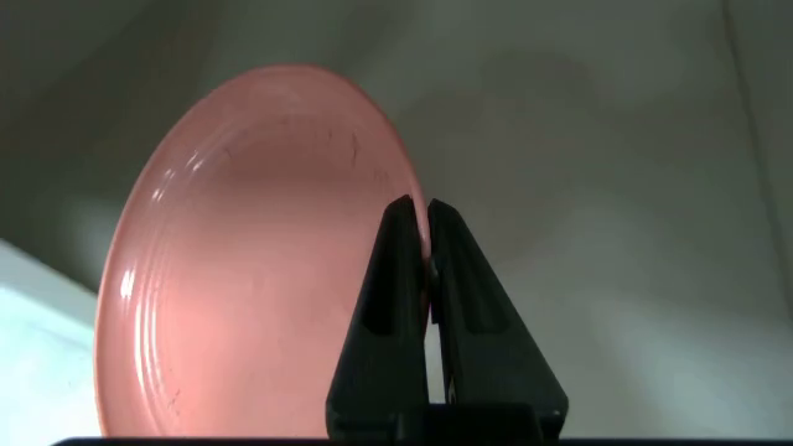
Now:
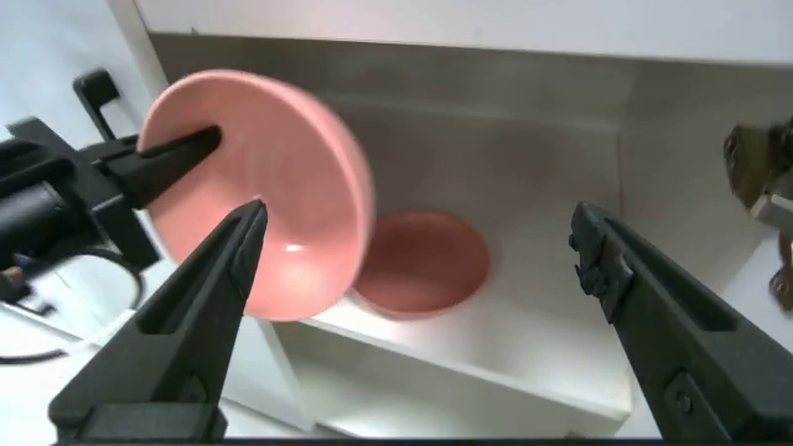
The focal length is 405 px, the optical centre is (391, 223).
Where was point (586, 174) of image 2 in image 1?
[666, 21]
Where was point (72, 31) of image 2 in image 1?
out of view
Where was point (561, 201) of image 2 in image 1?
[625, 75]
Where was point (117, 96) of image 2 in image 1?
out of view
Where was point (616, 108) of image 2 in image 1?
out of view
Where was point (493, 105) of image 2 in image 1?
out of view
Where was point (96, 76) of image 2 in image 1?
out of view
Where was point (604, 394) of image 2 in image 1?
out of view
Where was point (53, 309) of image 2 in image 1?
out of view
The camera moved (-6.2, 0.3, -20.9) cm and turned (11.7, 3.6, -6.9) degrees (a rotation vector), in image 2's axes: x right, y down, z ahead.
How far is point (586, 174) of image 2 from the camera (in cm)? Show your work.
Same point in image 1: (666, 21)
Lens distortion: small
With the camera's turn undone = (666, 21) rotated by (-11.7, -3.6, 6.9) degrees = (629, 150)
Shift in x = 629 - 586 = 43 px
Pixels from centre = 629 - 391 = 238 px
Depth = (focal length · move right - pixels from centre · move ahead) / shift = (405 · (-6.2) - 238 · (-20.9)) / 43 = (-2511 - (-4974.2)) / 43 = 2463.2 / 43 = 57.3 cm
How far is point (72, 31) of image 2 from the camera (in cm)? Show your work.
Same point in image 1: out of view, so can't triangulate
Depth by eye ≈ 24.9 cm
